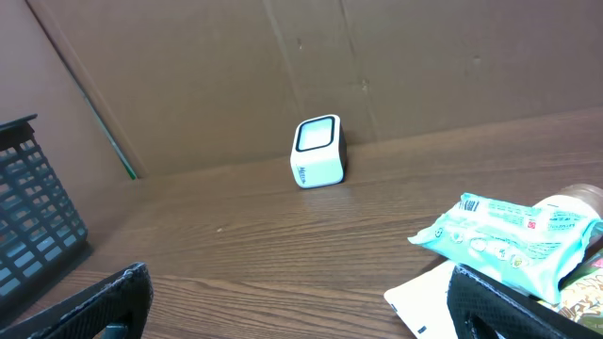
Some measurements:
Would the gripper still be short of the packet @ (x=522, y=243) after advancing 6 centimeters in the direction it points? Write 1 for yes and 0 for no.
1

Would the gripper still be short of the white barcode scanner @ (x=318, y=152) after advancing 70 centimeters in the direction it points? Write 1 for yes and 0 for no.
0

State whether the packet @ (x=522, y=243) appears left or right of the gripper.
From what I can see, right.

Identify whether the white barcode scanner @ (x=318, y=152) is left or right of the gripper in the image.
I'd say right.

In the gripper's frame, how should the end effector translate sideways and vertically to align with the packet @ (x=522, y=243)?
It's 16.9 centimeters right and 7.6 centimeters down in the gripper's frame.

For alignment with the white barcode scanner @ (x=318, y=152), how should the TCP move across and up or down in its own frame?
Go 3.2 centimeters right and 12.3 centimeters down.

